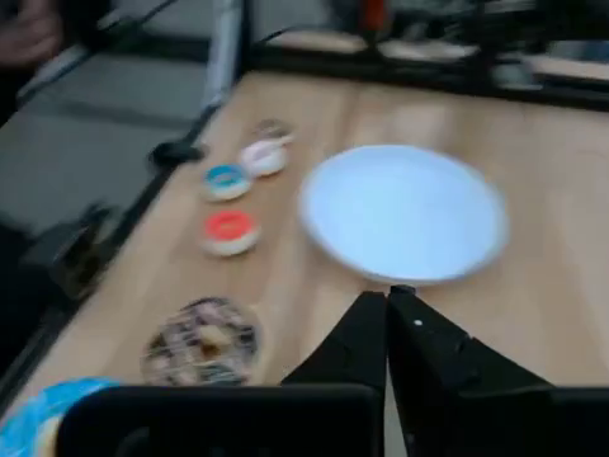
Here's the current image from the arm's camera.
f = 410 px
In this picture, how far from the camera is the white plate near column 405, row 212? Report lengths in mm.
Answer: 402 mm
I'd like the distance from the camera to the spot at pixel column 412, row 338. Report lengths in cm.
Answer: 7 cm
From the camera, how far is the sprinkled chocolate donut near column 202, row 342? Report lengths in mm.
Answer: 289 mm
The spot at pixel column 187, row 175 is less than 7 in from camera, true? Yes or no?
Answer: no
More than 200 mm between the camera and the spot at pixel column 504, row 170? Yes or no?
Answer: yes
